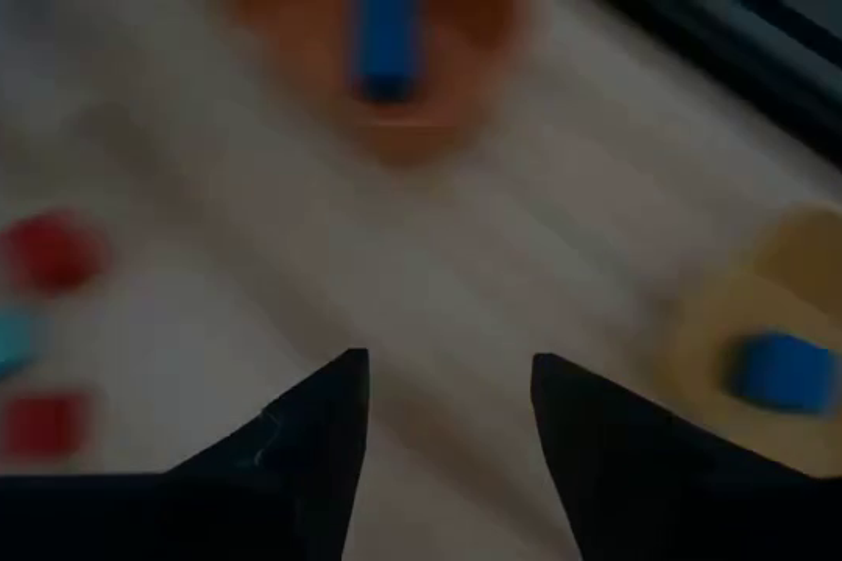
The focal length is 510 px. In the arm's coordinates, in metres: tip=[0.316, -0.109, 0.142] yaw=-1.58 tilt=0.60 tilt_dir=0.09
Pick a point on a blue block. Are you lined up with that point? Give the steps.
Blue block: at (789, 373)
Spot straight below the gripper: (448, 390)
Gap right in the picture ≈ 0.152 m
Gap up in the picture ≈ 0.007 m
Picture right, in the arm's axes = (cos(yaw), sin(yaw)) = (cos(-1.58), sin(-1.58)) = (-0.009, -1.000)
Picture up, in the arm's axes = (-sin(yaw), cos(yaw)) = (1.000, -0.009)
Move = gap right × picture right + gap up × picture up = 0.152 × (-0.009, -1.000) + 0.007 × (1.000, -0.009) = (0.006, -0.152) m
Target = tip + move = (0.316, -0.109) + (0.006, -0.152) = (0.322, -0.261) m
Length of the move = √(0.006² + (-0.152)²) = 0.152 m
Lined up (within 0.02 m)? 0.152 ≥ 0.02, so no
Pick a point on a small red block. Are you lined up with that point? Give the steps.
Small red block: at (52, 254)
Spot straight below the gripper: (448, 390)
Gap right in the picture ≈ -0.195 m
Gap up in the picture ≈ 0.064 m
Picture right, in the arm's axes = (cos(yaw), sin(yaw)) = (cos(-1.58), sin(-1.58)) = (-0.009, -1.000)
Picture up, in the arm's axes = (-sin(yaw), cos(yaw)) = (1.000, -0.009)
Move = gap right × picture right + gap up × picture up = -0.195 × (-0.009, -1.000) + 0.064 × (1.000, -0.009) = (0.066, 0.194) m
Target = tip + move = (0.316, -0.109) + (0.066, 0.194) = (0.382, 0.085) m
Length of the move = √(0.066² + 0.194²) = 0.205 m
Lined up (within 0.02 m)? 0.205 ≥ 0.02, so no
